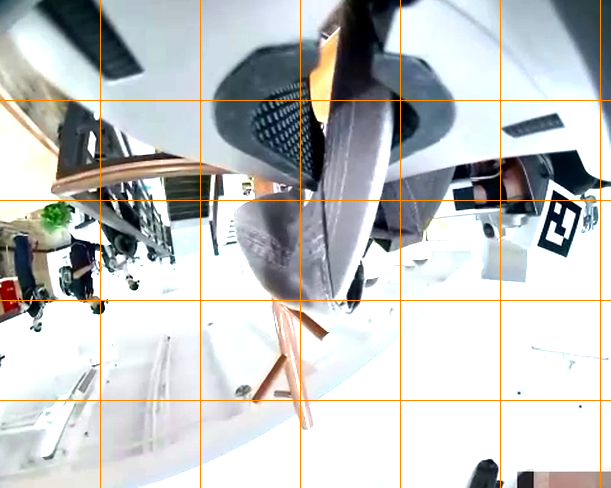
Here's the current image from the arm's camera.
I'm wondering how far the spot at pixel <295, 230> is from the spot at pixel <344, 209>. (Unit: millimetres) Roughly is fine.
36 millimetres
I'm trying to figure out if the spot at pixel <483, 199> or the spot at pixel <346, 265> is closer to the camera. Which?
the spot at pixel <346, 265>
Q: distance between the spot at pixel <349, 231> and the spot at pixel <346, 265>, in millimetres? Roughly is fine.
15 millimetres
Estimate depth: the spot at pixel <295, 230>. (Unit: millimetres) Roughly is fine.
110 millimetres
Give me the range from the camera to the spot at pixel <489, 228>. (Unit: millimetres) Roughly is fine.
166 millimetres
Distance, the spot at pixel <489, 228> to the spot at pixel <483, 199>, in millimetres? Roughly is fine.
67 millimetres
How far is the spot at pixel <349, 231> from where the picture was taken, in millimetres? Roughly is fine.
81 millimetres
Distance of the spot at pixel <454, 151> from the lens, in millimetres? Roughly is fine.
61 millimetres
